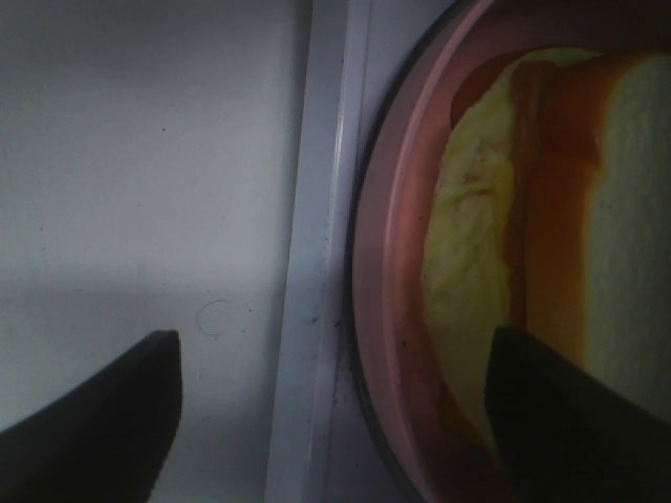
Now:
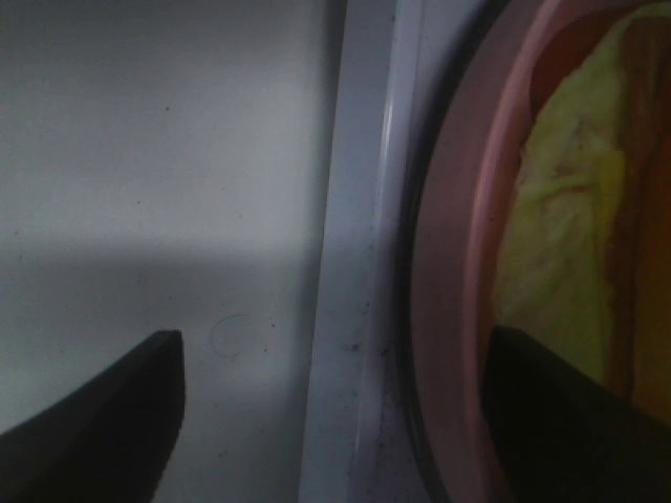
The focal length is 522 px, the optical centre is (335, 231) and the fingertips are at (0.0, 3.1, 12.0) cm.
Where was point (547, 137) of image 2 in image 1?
[458, 152]
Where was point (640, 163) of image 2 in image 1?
[524, 173]
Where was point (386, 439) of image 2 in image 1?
[340, 397]
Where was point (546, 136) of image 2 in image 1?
[457, 152]
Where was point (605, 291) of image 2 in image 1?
[503, 271]
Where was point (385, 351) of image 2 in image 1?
[338, 322]
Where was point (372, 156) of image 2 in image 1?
[327, 167]
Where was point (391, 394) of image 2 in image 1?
[343, 360]
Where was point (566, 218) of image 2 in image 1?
[473, 214]
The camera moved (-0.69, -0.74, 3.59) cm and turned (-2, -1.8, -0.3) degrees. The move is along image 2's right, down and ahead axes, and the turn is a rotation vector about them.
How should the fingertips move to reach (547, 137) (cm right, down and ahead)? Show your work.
In image 1: (458, 152)
Lens distortion: small
Without the rotation = (458, 152) rotated by (2, 1.8, 0.3) degrees = (477, 133)
Shift in x = 477 - 547 = -70 px
Pixels from centre = 477 - 335 = 142 px
Depth = (focal length * move right - pixels from centre * move ahead) / shift = (522 * (-0.69) - 142 * 3.59) / (-70) = (-360.18 - 509.78) / (-70) = -869.96 / (-70) = 12.4 cm
Right of the camera = (x - centre x) * depth / focal length = (547 - 335) * 12.4 / 522 = 5.0 cm
Down from the camera = (y - centre y) * depth / focal length = (137 - 231) * 12.4 / 522 = -2.2 cm
Offset = (right, down, depth) - fingertips = (5.0, -2.2, 12.4) - (0.0, 3.1, 12.0) = (5.0, -5.3, 0.4) cm
If I closed now, would that point be between the fingertips? no
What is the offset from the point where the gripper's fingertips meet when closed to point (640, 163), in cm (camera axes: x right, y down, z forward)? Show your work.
In image 1: (524, 173)
Lens distortion: small
Without the rotation = (524, 173) rotated by (2, 1.8, 0.3) degrees = (544, 155)
Shift in x = 544 - 640 = -96 px
Pixels from centre = 544 - 335 = 209 px
Depth = (focal length * move right - pixels from centre * move ahead) / shift = (522 * (-0.69) - 209 * 3.59) / (-96) = (-360.18 - 750.31) / (-96) = -1110.49 / (-96) = 11.6 cm
Right of the camera = (x - centre x) * depth / focal length = (640 - 335) * 11.6 / 522 = 6.8 cm
Down from the camera = (y - centre y) * depth / focal length = (163 - 231) * 11.6 / 522 = -1.5 cm
Offset = (right, down, depth) - fingertips = (6.8, -1.5, 11.6) - (0.0, 3.1, 12.0) = (6.8, -4.6, -0.4) cm
If I closed now, would that point be between the fingertips? no
